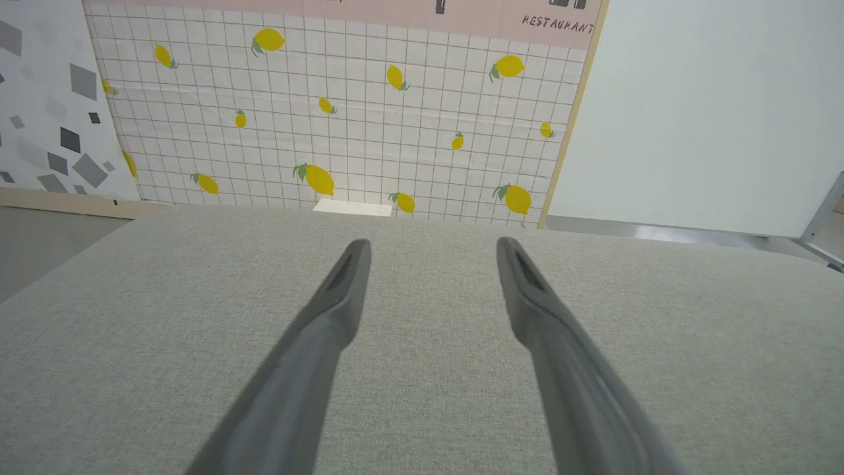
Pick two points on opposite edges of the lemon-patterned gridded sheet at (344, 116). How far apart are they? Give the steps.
True size ≈ 125.9 cm
Edges: (108, 101), (564, 131)
Size in pixels = √((564 - 108)² + (131 - 101)²) = 457 px
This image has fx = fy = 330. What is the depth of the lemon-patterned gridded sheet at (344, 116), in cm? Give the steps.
Depth = focal length × true size / size in pixels = 330 × 125.9 / 457 = 90.9 cm
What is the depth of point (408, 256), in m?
0.37
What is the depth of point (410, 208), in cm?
100.1
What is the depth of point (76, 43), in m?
0.78
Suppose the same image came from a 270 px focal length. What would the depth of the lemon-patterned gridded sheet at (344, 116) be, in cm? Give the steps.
Depth = focal length × true size / size in pixels = 270 × 125.9 / 457 = 74.4 cm
